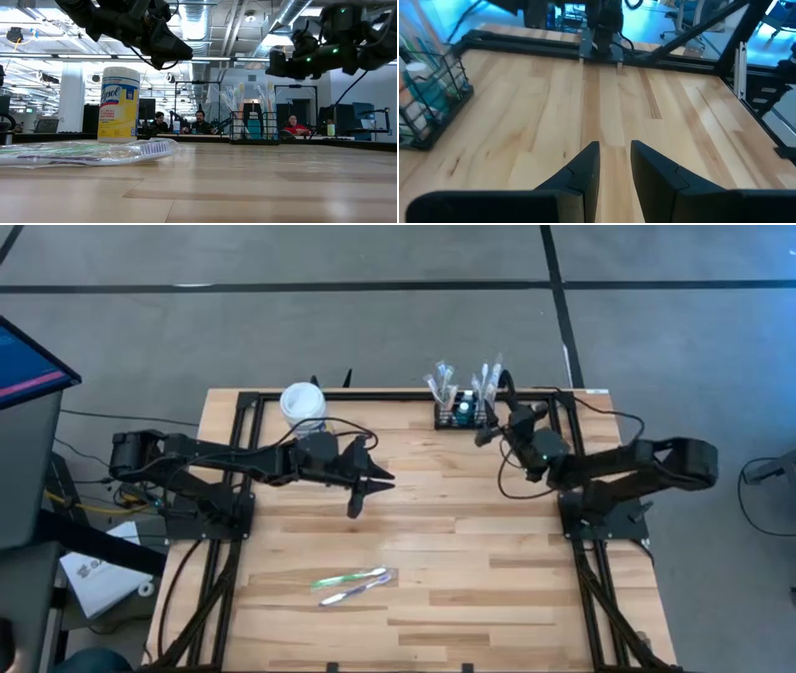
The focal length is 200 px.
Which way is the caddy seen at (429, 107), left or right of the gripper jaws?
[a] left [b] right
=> [a]
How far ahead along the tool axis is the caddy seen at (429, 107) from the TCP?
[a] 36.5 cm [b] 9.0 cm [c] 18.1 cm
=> [c]
